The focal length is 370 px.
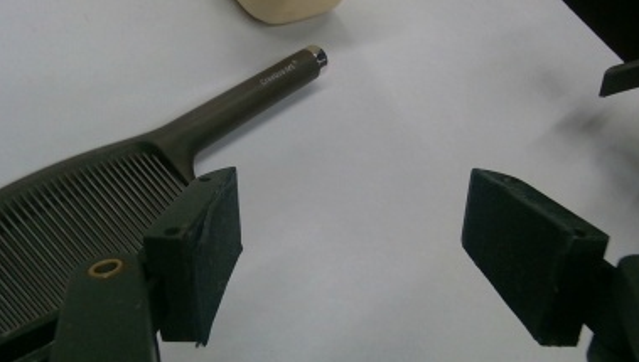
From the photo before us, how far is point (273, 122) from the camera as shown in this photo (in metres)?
0.208

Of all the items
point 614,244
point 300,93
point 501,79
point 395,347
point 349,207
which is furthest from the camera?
point 501,79

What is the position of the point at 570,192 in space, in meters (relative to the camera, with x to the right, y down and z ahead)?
(0.202, 0.009, 0.294)

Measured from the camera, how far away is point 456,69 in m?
0.309

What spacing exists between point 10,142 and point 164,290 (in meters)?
0.131

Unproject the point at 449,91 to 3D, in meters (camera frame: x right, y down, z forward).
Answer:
(0.102, -0.071, 0.291)

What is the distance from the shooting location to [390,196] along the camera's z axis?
0.712 feet

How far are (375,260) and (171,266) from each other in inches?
5.46

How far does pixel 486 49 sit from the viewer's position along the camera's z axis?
0.346 metres

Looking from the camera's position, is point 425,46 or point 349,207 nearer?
point 349,207

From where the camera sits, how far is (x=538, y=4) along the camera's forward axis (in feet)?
1.441

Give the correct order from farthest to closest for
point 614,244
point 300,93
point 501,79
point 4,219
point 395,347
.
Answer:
point 501,79, point 614,244, point 300,93, point 395,347, point 4,219

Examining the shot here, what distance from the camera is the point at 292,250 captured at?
0.582 ft

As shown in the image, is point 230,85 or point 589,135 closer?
point 230,85

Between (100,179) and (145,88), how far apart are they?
0.058 meters

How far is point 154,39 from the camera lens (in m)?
0.202

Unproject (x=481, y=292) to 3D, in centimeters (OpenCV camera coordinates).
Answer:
(9.4, 6.5, 21.1)

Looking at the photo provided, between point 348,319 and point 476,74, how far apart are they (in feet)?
0.811

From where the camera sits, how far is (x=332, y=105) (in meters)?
0.233

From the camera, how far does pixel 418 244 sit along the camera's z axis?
20.9cm

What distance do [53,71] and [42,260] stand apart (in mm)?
92

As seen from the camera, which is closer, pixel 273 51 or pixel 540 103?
pixel 273 51

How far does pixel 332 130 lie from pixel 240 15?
3.82 inches
